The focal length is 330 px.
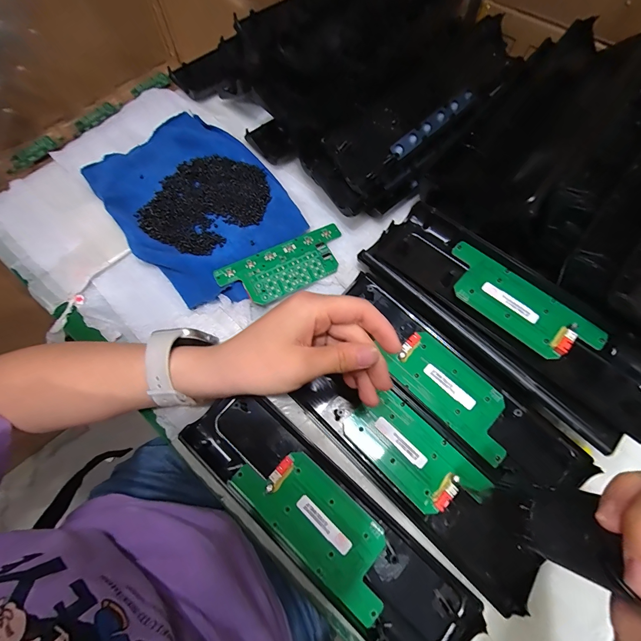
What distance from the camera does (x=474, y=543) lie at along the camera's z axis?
0.822 feet

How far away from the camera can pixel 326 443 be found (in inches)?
11.05

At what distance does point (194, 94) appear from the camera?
0.418 meters

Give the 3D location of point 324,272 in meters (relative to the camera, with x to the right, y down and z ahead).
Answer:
(0.004, -0.049, 0.339)

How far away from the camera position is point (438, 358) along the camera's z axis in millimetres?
299

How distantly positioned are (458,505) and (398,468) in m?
0.052

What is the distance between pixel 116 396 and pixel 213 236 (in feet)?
0.599

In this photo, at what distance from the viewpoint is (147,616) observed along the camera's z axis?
0.236 m

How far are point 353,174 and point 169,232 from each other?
201mm

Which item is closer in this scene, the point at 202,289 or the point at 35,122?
the point at 202,289

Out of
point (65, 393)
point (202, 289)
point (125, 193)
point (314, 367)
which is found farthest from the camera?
point (125, 193)

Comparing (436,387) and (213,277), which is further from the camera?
(213,277)

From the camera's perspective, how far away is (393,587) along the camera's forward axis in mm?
243

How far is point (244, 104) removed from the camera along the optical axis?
41.5cm

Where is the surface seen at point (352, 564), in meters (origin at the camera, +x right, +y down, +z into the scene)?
(0.023, 0.176, 0.241)

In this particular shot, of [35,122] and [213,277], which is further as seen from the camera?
[35,122]

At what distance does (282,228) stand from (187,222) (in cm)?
10.3

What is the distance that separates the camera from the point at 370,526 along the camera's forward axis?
250mm

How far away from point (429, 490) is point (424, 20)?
1.451 ft

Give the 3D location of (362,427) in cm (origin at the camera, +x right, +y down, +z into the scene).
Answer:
(3.5, 8.9, 27.7)

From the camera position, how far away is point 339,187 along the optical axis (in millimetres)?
338

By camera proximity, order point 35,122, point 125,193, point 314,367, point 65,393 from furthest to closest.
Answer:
point 35,122
point 125,193
point 65,393
point 314,367

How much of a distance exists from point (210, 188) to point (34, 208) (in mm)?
192
